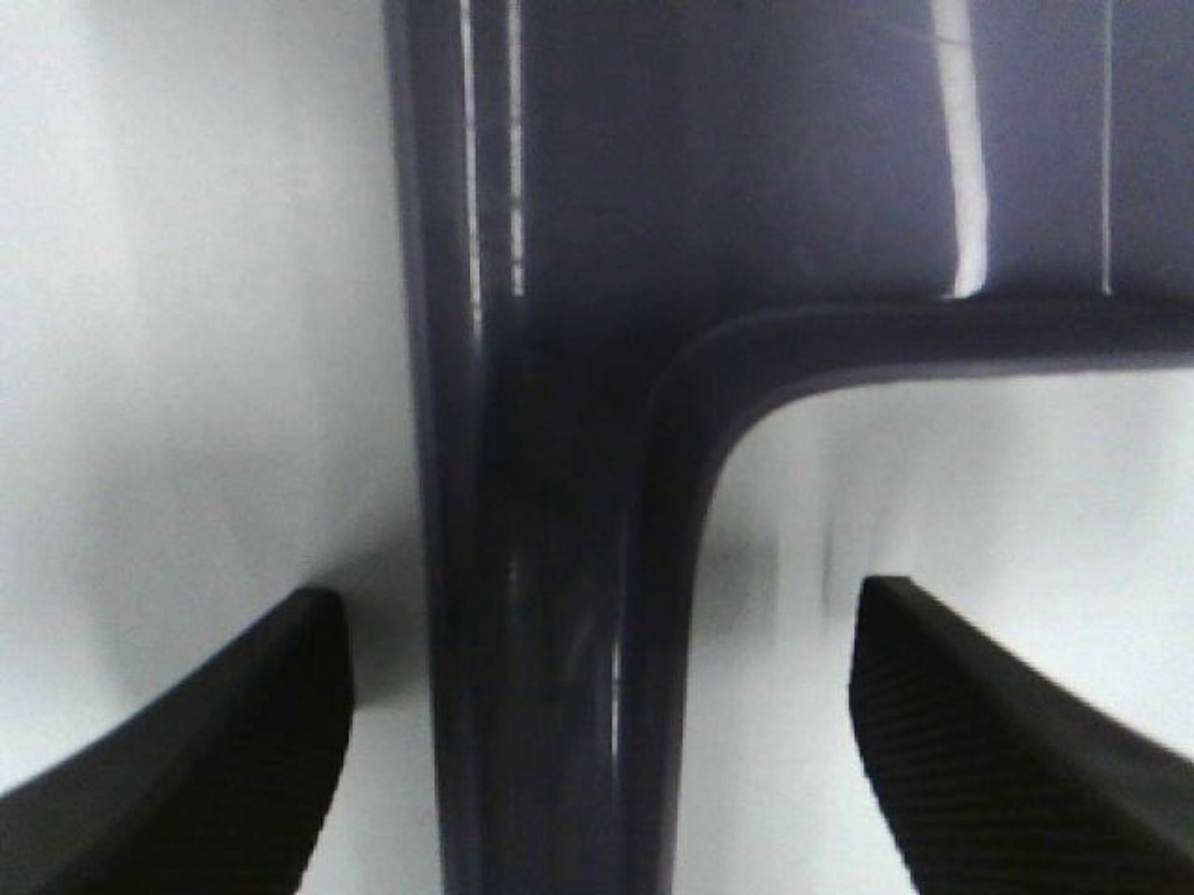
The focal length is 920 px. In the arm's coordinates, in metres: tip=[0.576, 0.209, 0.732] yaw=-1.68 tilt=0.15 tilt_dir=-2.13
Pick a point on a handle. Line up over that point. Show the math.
Handle: pixel (540, 633)
Going straight down, the gripper lands at: (587, 625)
Gap right in the picture ≈ -0.006 m
Gap up in the picture ≈ -0.001 m
Picture right, in the arm's axes = (cos(yaw), sin(yaw)) = (cos(-1.68), sin(-1.68)) = (-0.109, -0.994)
Picture up, in the arm's axes = (-sin(yaw), cos(yaw)) = (0.994, -0.109)
Move = gap right * picture right + gap up * picture up = -0.006 * (-0.109, -0.994) + (-0.001) * (0.994, -0.109) = (0.000, 0.006) m
New position = tip + move = (0.576, 0.209) + (0.000, 0.006) = (0.576, 0.215) m
Distance to move = sqrt(0.000^2 + 0.006^2) = 0.006 m
Lined up before moving (within 0.02 m)? 0.006 < 0.02, so yes
